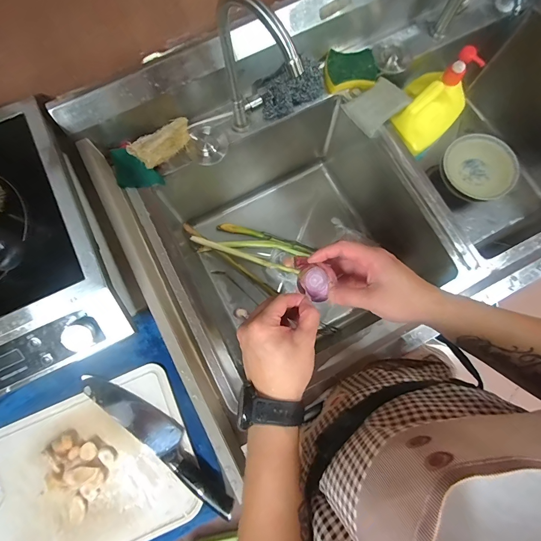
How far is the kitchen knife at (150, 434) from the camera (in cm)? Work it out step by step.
Edge pixels: (84, 375), (232, 511)
Physical span across the line of sight: about 31.3 cm
Apparent span = sqrt((232 - 84)^2 + (511 - 375)^2) = 201 px
Focal length: about 320 px
Depth = focal length * physical span / apparent span = 320 * 31.3 / 201 = 49.8 cm
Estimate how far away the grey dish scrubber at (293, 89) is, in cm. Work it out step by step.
Edge pixels: (261, 104), (323, 73)
Physical span across the line of sight: about 13.8 cm
Apparent span = sqrt((323 - 261)^2 + (104 - 73)^2) = 69 px
Depth = focal length * physical span / apparent span = 320 * 13.8 / 69 = 64.0 cm
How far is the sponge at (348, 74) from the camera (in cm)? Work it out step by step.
Edge pixels: (323, 71), (379, 71)
Physical span across the line of sight: about 11.7 cm
Apparent span = 379 - 323 = 56 px
Depth = focal length * physical span / apparent span = 320 * 11.7 / 56 = 66.9 cm
